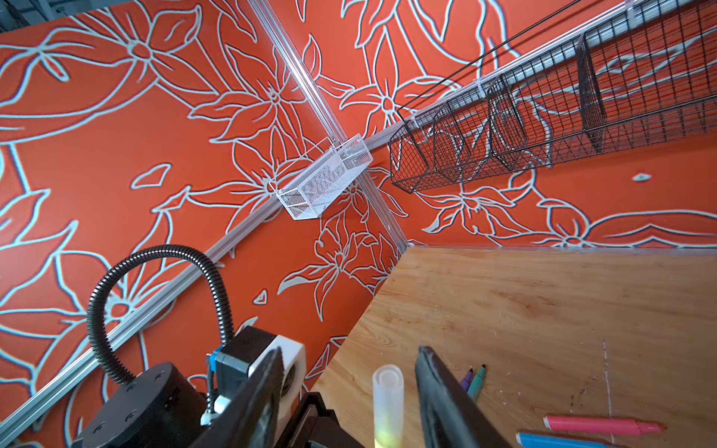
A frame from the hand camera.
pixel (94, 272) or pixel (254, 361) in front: pixel (254, 361)
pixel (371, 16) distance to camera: 555 mm
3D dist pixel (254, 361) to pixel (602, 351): 528 mm
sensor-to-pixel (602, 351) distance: 393 mm
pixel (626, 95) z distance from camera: 384 mm
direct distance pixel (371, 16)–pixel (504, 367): 716 mm
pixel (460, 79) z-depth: 514 mm
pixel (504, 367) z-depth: 452 mm
